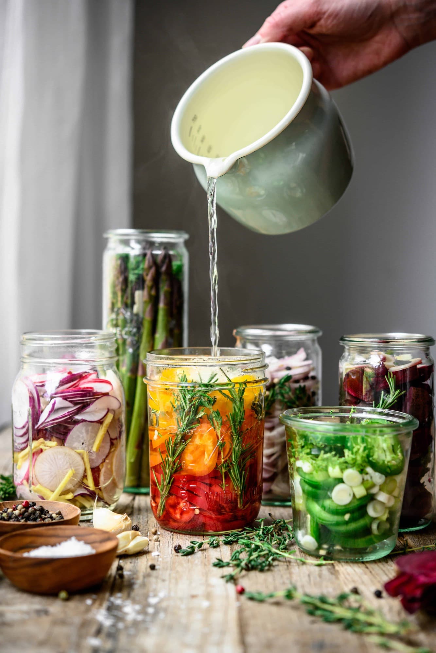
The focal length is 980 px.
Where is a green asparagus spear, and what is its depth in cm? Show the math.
Position in the image: (141, 371)
Opposite edges: (131, 485), (151, 252)
Size in pixels = sqrt((151 - 131)^2 + (485 - 252)^2) = 234 px
Actual size ≈ 18.5 cm
Depth = focal length * actual size / size in pixels = 980 * 18.5 / 234 = 77.5 cm
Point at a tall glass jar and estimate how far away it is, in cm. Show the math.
Position in the image: (144, 321)
Opposite edges: (134, 491), (148, 231)
Size in pixels = sqrt((148 - 134)^2 + (491 - 231)^2) = 260 px
Actual size ≈ 20.6 cm
Depth = focal length * actual size / size in pixels = 980 * 20.6 / 260 = 77.6 cm
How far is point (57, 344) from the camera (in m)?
0.709
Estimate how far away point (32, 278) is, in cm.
98.0
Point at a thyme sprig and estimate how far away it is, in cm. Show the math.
Position in the image: (347, 614)
Opposite edges: (246, 592), (429, 652)
Size in pixels = sqrt((429 - 246)^2 + (652 - 592)^2) = 193 px
Actual size ≈ 11.0 cm
Depth = focal length * actual size / size in pixels = 980 * 11.0 / 193 = 55.9 cm
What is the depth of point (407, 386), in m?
0.677
